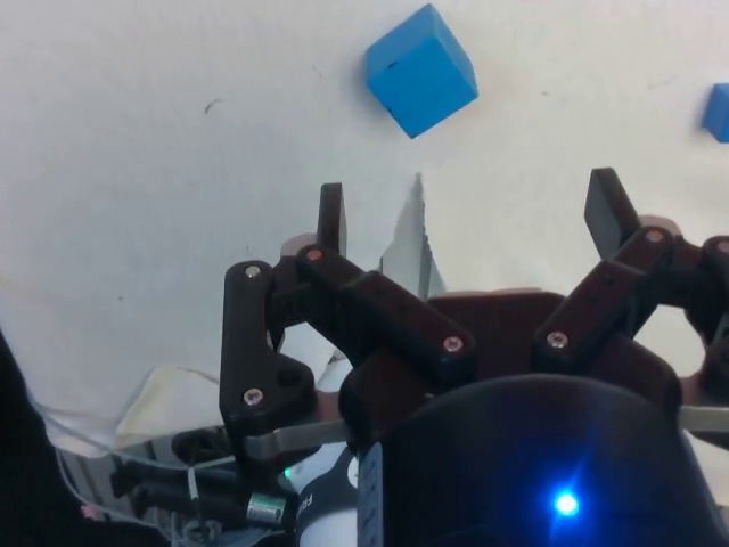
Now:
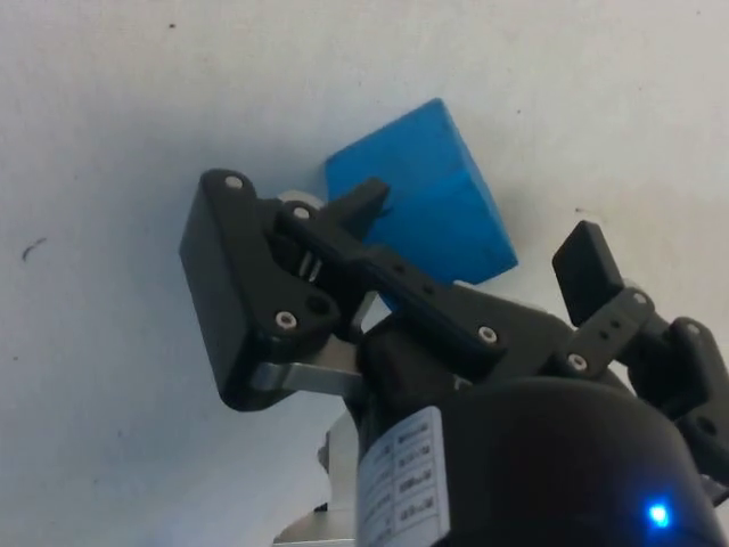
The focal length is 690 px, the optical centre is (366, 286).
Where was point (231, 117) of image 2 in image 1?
[312, 21]
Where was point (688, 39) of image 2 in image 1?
out of view
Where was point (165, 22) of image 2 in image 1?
out of view
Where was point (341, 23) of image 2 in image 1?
out of view
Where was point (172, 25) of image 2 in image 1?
out of view
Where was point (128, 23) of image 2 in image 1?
out of view
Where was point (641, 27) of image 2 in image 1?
out of view
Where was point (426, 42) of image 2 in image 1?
out of view
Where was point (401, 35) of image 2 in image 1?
out of view
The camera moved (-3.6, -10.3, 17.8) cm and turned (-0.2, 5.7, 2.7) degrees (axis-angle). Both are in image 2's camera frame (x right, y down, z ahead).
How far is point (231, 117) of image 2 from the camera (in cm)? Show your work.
In image 1: (312, 21)
Lens distortion: small
Corrected for the turn = (312, 21) rotated by (0.2, -5.7, -2.7) degrees = (229, 19)
Parallax in y = 19 − 117 = -98 px
Pixels from centre = 19 − 286 = -267 px
Depth = (focal length × move down − pixels from centre × move ahead) ÷ parallax = (690 × (-10.3) − (-267) × 17.8) ÷ (-98) = (-7107 − (-4752.6)) ÷ (-98) = -2354.4 ÷ (-98) = 24.0 cm
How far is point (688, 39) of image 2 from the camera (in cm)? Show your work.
In image 1: out of view, so can't triangulate
Depth ≈ 24.7 cm
